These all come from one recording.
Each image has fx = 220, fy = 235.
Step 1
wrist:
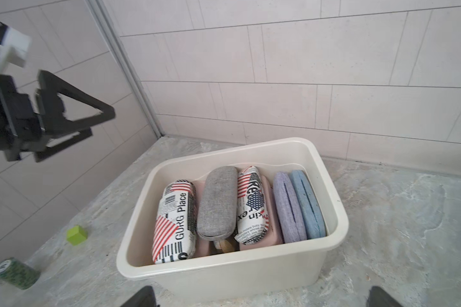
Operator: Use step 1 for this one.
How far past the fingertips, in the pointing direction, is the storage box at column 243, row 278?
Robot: About 0.17 metres
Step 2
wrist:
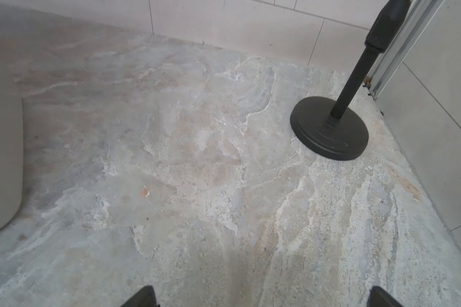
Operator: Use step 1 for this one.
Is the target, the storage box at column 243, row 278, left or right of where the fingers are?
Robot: Left
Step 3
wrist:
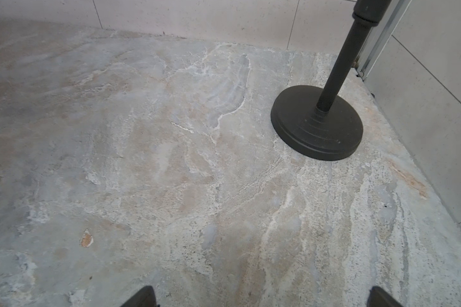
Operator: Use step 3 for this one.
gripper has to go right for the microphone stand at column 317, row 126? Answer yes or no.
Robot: Yes
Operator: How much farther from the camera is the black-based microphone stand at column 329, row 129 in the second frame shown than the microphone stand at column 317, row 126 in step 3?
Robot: 0.04 metres
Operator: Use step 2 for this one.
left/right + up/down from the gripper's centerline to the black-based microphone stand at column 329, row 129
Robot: 0.09 metres to the right; 0.01 metres up
